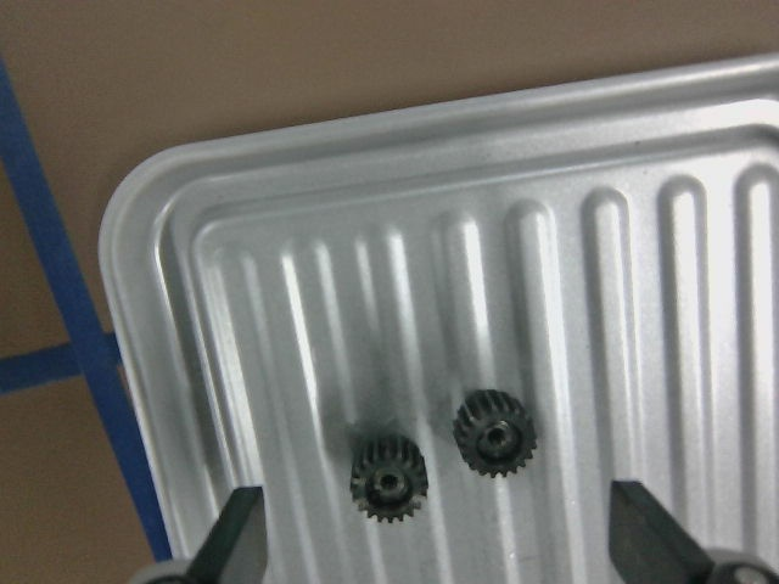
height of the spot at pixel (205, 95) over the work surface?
around 0.0 in
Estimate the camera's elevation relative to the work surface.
around 6.1 in
